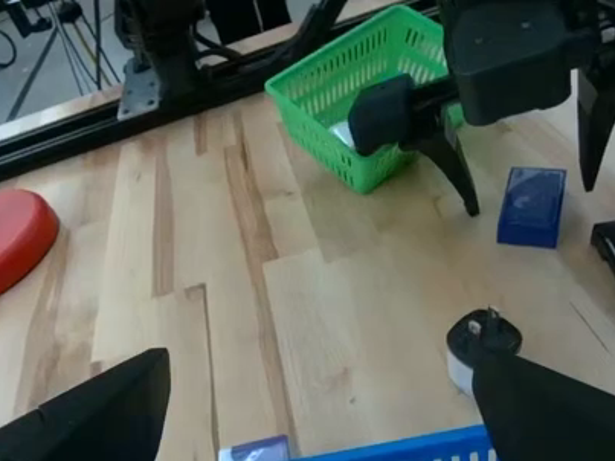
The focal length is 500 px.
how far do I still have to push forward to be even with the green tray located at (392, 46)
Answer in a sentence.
The green tray lies ahead of the gripper tips, along the gripper axis, by 15.4 in.
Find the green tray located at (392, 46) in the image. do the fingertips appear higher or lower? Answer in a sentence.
The fingertips are lower in the image.
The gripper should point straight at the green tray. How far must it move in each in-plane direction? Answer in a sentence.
For the TCP to aim directly at the green tray, the required in-plane correction is 3.5 in right and 4.0 in up.
